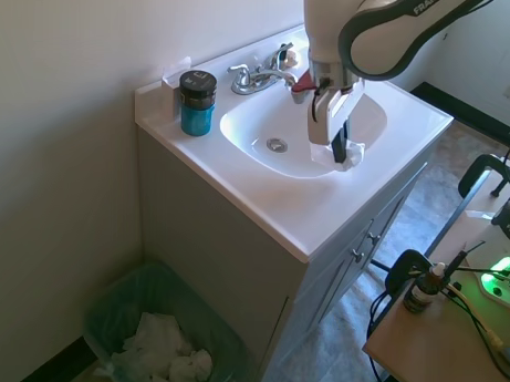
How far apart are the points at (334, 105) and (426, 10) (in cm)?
22.5
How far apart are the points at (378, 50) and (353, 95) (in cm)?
23.0
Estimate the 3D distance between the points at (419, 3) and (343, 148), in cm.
32.8
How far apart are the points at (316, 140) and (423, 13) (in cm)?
25.3
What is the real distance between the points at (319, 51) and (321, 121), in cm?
10.9
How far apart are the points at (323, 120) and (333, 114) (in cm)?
3.8
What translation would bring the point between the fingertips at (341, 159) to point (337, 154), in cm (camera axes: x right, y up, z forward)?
-1.0, 1.1, -1.7
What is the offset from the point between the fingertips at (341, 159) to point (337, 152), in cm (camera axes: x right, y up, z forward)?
-1.1, 1.5, -2.2
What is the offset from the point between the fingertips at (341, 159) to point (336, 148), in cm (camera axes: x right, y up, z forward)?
-1.4, 2.1, -2.7
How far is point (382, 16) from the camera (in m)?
0.545
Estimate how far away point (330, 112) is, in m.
0.697
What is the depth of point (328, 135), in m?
0.703
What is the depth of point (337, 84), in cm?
70.5
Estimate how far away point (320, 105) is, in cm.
68.5
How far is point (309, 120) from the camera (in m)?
0.700
